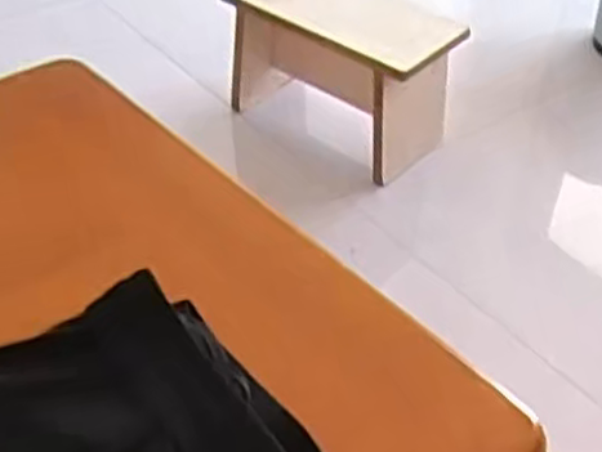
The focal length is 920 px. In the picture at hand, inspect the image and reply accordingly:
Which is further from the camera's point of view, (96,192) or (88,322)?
(96,192)

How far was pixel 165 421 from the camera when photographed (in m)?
0.515

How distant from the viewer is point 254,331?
0.596 meters

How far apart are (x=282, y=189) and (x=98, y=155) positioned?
2.926 feet

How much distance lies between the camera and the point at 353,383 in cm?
57.1

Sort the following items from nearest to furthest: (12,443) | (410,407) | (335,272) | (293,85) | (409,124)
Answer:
(12,443) → (410,407) → (335,272) → (409,124) → (293,85)

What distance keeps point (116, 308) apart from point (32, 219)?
0.412ft

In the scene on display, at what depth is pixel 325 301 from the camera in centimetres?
61.6

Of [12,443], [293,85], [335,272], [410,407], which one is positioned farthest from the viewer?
[293,85]

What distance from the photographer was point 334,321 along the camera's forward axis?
60.4 cm

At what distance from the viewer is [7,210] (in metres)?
0.656

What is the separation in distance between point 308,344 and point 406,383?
2.66 inches

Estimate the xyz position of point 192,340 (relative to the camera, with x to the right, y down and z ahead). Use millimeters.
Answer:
(-64, 68, 545)

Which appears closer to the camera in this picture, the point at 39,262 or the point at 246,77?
the point at 39,262

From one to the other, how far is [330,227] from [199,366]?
0.758m

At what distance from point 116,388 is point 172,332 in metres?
0.046

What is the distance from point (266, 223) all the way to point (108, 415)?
20.3 cm

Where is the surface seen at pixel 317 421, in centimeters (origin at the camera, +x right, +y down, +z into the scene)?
(1.0, 11.8, 55.0)

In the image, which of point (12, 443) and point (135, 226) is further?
point (135, 226)

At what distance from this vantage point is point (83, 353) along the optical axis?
54.9cm

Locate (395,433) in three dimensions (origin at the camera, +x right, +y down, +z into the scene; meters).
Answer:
(0.057, 0.125, 0.547)

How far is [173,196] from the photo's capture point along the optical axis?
67.7cm

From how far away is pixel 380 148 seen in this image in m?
1.335
